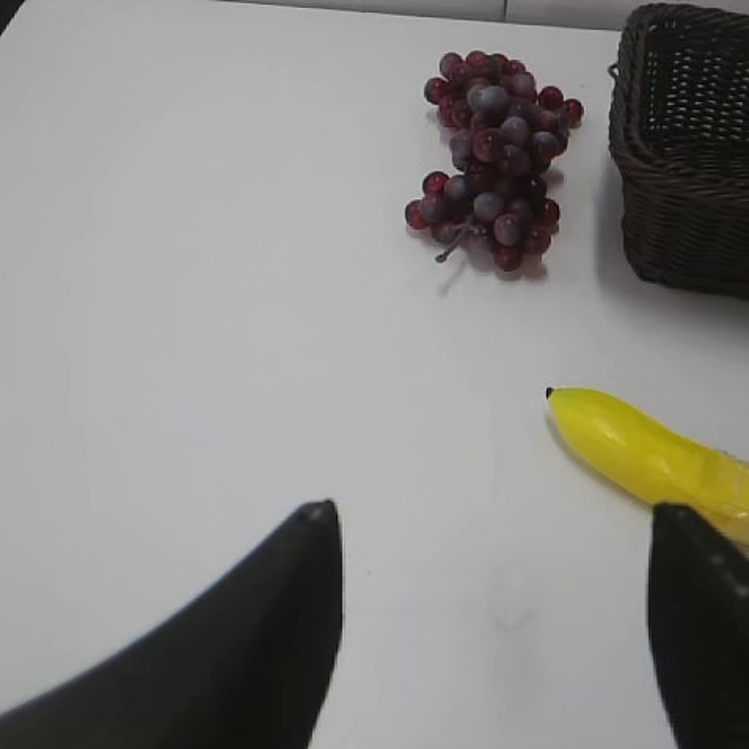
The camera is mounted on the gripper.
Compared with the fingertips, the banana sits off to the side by 11.0 cm to the right.
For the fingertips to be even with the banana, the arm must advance 20.9 cm.
